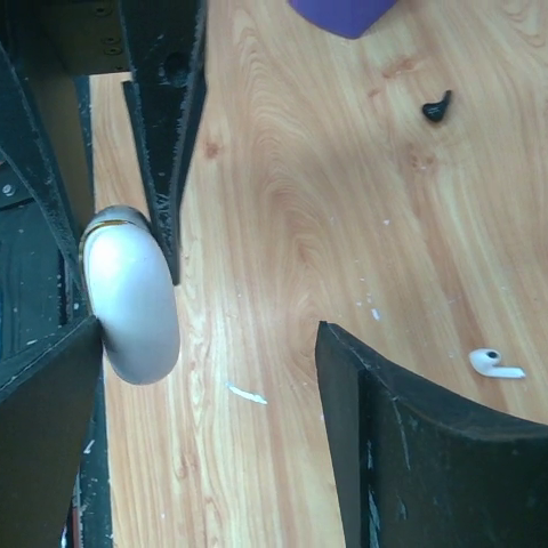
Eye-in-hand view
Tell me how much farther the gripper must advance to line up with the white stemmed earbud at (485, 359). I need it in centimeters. Roughly 7.1 centimeters
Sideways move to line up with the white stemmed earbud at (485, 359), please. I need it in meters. Right by 0.166 meters
